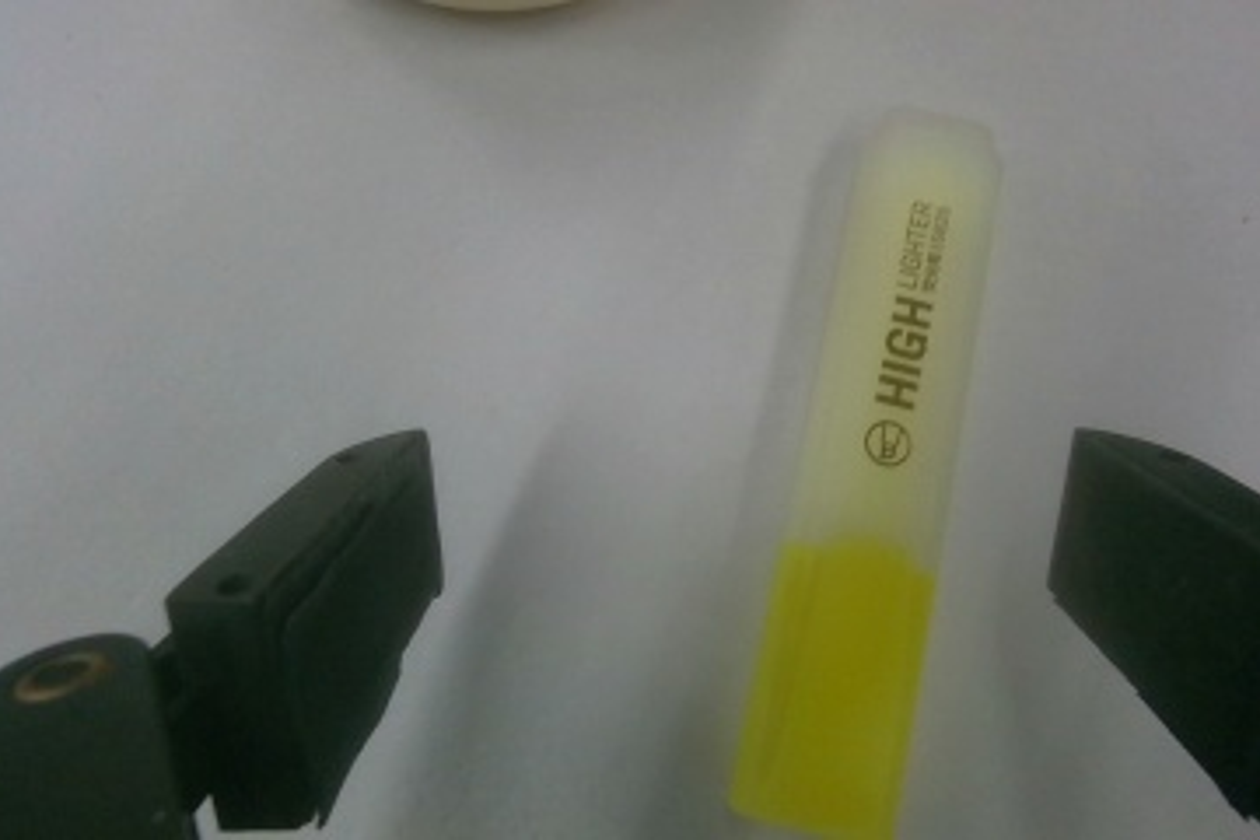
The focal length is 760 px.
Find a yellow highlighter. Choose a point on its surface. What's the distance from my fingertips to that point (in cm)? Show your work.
Where the fingertips would meet: at (733, 470), depth ≈ 11.4 cm
Yellow highlighter: at (824, 736), depth ≈ 11.1 cm
Forward = object depth - fingertip depth = 11.1 - 11.4 = -0.3 cm
Right of the fingertips ≈ 1.3 cm
Down from the fingertips ≈ 3.9 cm
Total distance = √(forward² + right² + down²) = √((-0.3)² + 1.3² + 3.9²) = 4.1 cm
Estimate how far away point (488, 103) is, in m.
0.147
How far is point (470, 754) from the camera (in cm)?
11.9
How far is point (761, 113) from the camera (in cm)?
14.9
